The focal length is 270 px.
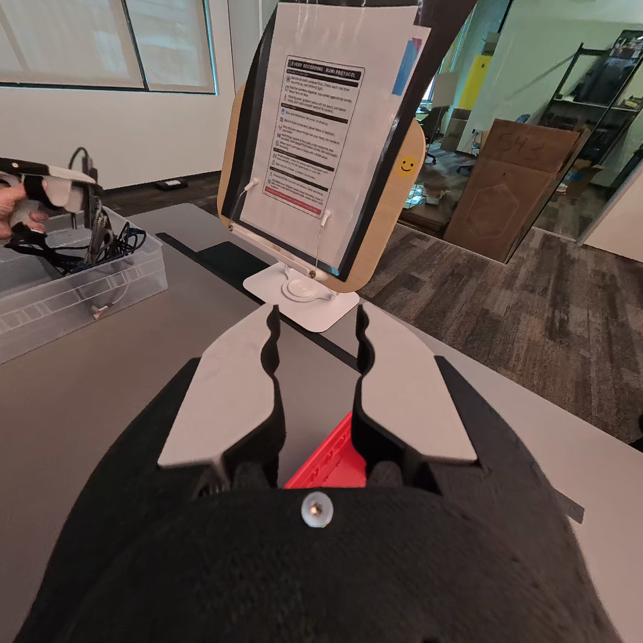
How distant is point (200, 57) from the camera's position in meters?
2.592

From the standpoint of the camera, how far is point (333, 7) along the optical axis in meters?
0.324

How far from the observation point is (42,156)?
2.045 meters

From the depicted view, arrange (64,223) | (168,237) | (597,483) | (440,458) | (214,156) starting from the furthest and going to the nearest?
(214,156)
(168,237)
(64,223)
(597,483)
(440,458)

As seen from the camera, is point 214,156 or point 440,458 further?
point 214,156

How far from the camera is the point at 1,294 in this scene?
18.80 inches

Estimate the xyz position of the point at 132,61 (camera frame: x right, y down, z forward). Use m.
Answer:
(-1.570, -2.160, 2.244)

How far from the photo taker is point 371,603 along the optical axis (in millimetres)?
40

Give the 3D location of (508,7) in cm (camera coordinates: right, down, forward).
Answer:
(311.6, -522.6, 448.6)

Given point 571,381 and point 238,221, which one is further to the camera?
point 571,381

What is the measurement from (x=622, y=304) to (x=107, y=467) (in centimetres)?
318.3

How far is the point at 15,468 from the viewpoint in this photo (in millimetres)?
306

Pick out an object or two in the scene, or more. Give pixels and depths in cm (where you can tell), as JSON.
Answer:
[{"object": "table", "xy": [87, 365], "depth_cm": 40.8}, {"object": "stand", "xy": [313, 139], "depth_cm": 38.0}, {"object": "red bin", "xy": [330, 459]}, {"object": "clear tray", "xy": [104, 278]}]

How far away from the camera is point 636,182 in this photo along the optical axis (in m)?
2.506

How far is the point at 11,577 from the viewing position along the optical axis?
24.6cm

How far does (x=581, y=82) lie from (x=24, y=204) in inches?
281.86

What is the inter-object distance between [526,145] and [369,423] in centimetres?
271.6

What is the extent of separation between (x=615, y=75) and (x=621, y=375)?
18.040 feet
